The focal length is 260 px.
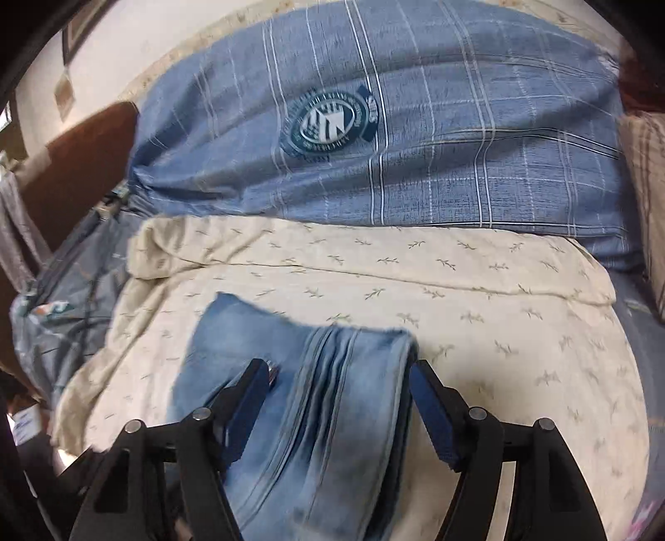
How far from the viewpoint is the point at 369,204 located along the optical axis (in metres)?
0.365

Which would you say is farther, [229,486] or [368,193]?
[368,193]

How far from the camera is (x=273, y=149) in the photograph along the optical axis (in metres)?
0.350

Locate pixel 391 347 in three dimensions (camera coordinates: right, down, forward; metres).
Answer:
(0.036, 0.036, 0.163)

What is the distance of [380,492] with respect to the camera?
0.393 feet

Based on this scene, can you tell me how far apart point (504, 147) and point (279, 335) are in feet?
1.246

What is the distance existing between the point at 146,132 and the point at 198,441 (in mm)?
637

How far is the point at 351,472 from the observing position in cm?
12.8

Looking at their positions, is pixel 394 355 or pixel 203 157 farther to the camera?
pixel 203 157

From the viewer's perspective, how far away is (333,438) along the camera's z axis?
14.6cm

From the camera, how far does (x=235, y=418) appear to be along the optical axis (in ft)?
0.241

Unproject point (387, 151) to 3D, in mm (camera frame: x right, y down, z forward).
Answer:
(73, -198, 316)

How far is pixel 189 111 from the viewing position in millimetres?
363

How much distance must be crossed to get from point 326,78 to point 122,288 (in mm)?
503

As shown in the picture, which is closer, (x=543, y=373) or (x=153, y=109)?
(x=543, y=373)

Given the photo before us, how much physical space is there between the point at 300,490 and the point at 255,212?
0.414m

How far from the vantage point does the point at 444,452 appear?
0.225 ft
